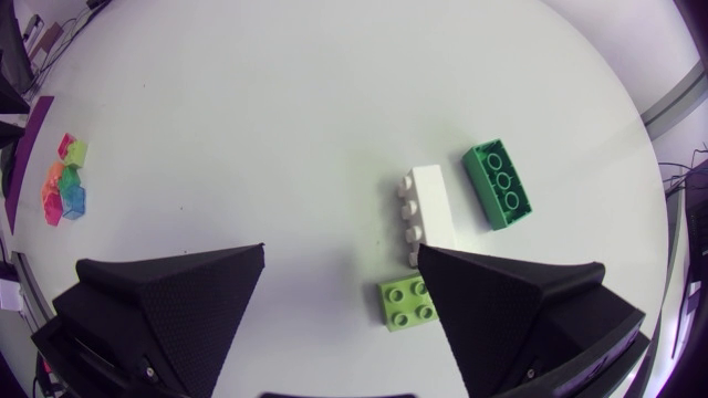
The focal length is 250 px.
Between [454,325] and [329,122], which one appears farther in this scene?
[329,122]

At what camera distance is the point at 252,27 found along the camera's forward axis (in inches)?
9.24

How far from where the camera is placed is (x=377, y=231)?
0.555 ft

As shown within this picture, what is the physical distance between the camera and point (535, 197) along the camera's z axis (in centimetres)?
17.7

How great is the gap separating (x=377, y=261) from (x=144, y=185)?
0.212 meters

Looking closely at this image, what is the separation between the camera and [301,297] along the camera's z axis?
0.508 ft

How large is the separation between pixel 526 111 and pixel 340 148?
0.200 meters

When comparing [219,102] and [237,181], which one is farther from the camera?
[219,102]

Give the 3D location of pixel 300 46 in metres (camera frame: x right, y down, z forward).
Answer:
(-0.044, -0.139, 0.221)

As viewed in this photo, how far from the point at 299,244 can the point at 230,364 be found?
110mm

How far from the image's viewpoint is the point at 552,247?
0.538 feet

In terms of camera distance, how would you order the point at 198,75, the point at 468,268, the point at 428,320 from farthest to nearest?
the point at 198,75 → the point at 428,320 → the point at 468,268

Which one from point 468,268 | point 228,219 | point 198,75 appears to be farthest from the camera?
point 198,75

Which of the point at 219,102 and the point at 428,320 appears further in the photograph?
the point at 219,102

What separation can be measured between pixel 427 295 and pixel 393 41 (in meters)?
0.233

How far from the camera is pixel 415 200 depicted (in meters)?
0.149

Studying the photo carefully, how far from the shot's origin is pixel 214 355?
6.6 centimetres

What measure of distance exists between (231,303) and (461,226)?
157mm

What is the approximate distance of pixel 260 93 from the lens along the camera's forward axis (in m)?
0.203

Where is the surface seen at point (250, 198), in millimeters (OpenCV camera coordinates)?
(-68, 9, 175)

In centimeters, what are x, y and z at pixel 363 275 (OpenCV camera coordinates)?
(1.2, 6.0, 16.0)

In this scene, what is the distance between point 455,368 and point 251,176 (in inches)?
8.39

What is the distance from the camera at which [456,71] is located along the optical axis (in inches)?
8.49
